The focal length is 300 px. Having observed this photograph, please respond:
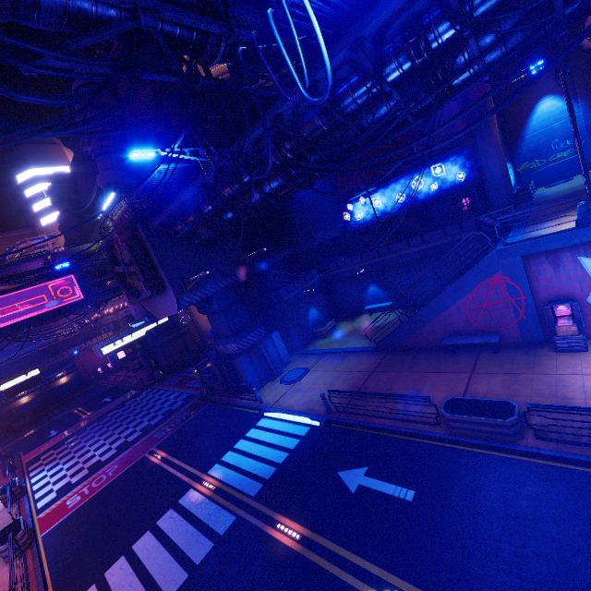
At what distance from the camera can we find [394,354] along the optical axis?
17453mm

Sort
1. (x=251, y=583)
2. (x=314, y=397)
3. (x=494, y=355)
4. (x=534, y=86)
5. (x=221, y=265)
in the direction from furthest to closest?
(x=534, y=86) → (x=221, y=265) → (x=314, y=397) → (x=494, y=355) → (x=251, y=583)

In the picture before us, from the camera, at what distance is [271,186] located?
13.0 metres

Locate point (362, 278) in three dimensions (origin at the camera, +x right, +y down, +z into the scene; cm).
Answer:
(563, -144, 2483)

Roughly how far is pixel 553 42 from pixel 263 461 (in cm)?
3458

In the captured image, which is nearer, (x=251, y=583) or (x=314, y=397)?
(x=251, y=583)

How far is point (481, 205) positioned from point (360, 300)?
1231 cm

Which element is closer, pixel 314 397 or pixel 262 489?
pixel 262 489

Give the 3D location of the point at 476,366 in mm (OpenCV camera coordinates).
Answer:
(8218, 3199, 13383)

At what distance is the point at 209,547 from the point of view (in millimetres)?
10305

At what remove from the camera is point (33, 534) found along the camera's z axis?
15.0 metres

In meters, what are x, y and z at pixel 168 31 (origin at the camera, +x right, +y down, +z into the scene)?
(-3.13, -6.50, 7.28)

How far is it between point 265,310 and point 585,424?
19.1 metres

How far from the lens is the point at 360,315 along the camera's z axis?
26328mm

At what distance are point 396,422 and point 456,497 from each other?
11.9 ft

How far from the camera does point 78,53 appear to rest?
44.2 meters

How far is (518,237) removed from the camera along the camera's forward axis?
1404 cm

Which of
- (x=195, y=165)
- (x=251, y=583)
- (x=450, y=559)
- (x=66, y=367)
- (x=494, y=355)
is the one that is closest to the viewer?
(x=450, y=559)

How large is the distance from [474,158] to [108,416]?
3968 cm

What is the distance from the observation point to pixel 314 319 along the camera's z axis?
25.7 meters

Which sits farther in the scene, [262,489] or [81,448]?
[81,448]

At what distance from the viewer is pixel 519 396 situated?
35.4 ft

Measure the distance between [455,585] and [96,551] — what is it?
13789 mm
